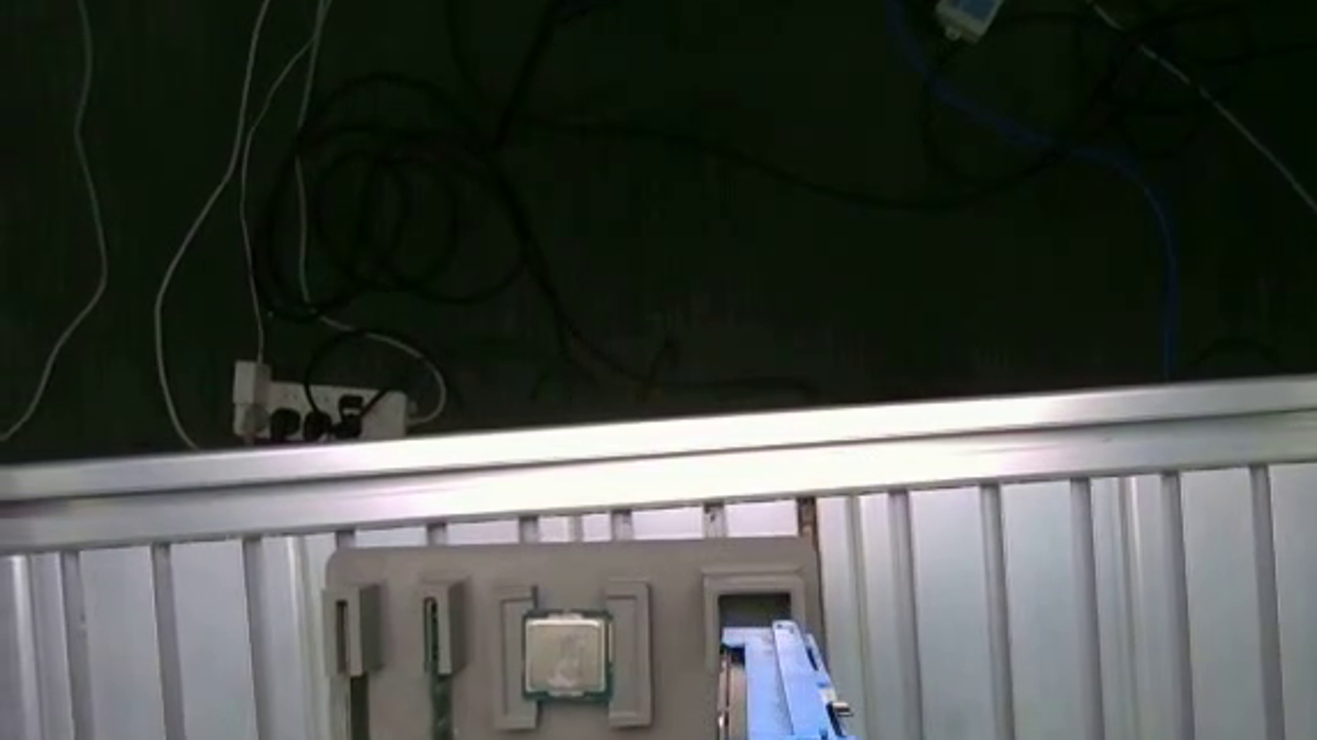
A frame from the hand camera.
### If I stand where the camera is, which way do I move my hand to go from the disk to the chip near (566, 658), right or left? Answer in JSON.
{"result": "left"}

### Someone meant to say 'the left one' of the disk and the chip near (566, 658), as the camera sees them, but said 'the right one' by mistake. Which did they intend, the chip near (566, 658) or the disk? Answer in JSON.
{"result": "the chip"}

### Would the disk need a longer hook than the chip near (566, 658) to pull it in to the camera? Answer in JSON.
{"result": "no"}

